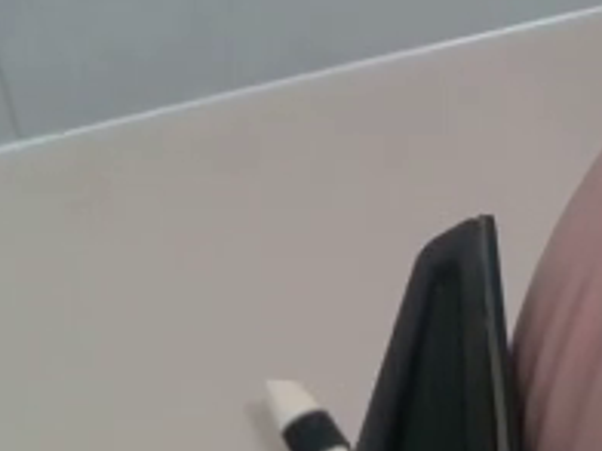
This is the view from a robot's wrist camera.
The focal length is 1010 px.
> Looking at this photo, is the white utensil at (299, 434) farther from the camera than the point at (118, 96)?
no
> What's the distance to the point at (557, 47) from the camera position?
77.9 centimeters
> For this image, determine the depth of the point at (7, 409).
45.7 centimeters
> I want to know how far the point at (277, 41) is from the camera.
72.1 centimeters
